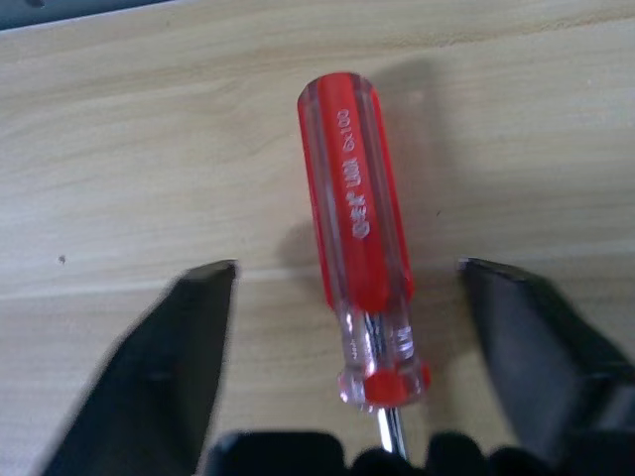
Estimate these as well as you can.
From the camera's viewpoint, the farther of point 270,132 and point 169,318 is point 270,132.
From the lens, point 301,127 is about 12.0cm away.
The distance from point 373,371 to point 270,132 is 8.4cm.
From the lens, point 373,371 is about 9.7cm away.
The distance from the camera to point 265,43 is 13.9cm.
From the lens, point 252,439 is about 5.8cm away.
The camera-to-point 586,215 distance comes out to 11.0cm.
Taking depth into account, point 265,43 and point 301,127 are 4.3cm apart.
